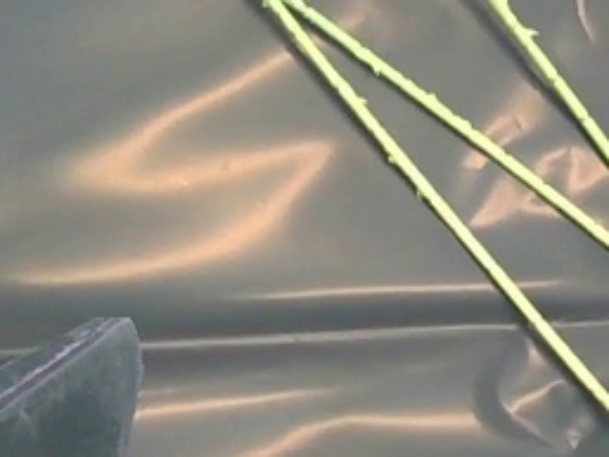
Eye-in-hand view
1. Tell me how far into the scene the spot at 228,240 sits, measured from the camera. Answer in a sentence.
The range from the camera to the spot at 228,240 is 367 millimetres.
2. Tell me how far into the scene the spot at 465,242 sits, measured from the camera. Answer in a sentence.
The range from the camera to the spot at 465,242 is 384 millimetres.
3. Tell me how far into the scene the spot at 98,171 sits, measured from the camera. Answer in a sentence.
The range from the camera to the spot at 98,171 is 360 millimetres.
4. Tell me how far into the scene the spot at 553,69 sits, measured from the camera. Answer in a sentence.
The range from the camera to the spot at 553,69 is 394 millimetres.
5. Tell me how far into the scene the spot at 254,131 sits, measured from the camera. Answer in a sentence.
The range from the camera to the spot at 254,131 is 372 millimetres.
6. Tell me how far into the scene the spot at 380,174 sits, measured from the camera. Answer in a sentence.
The range from the camera to the spot at 380,174 is 381 millimetres.
